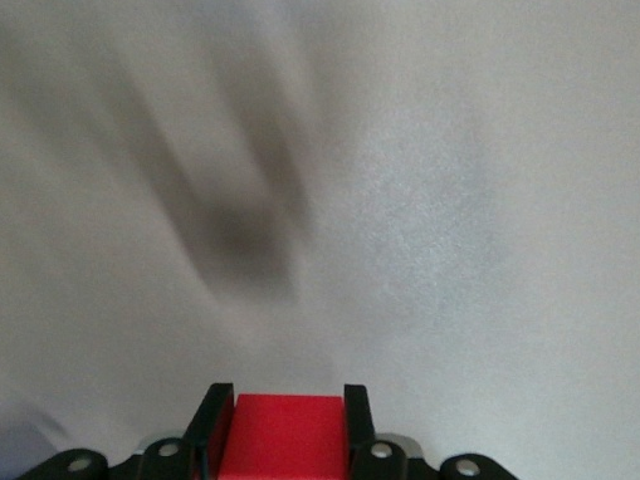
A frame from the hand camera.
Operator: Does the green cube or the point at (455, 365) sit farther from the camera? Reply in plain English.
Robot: I don't see a green cube.
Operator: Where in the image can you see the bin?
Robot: No bin in view, so I can't say.
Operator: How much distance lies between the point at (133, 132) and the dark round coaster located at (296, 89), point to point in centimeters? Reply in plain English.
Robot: There isn't a dark round coaster in this view.
